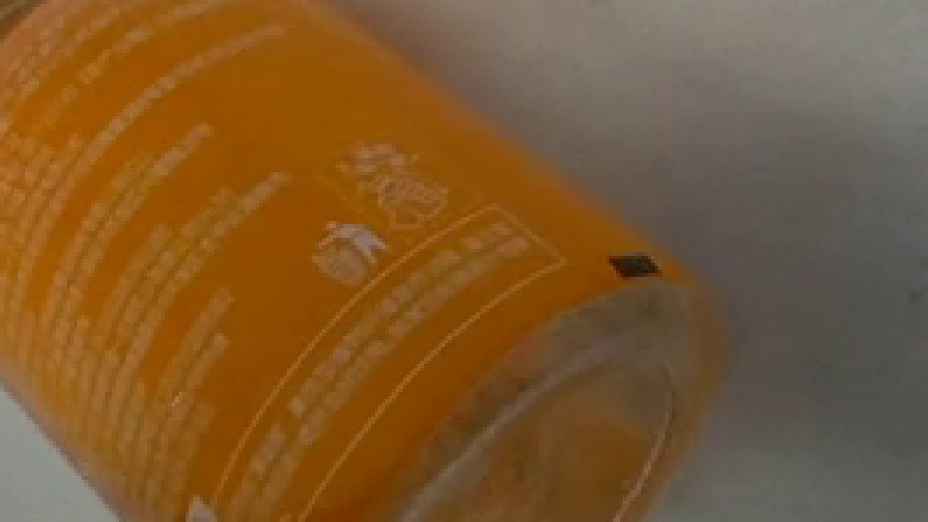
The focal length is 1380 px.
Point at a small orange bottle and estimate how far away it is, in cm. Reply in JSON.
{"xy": [376, 376], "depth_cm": 12.4}
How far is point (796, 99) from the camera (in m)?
0.160
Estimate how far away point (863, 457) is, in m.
0.175
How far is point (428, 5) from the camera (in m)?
0.180
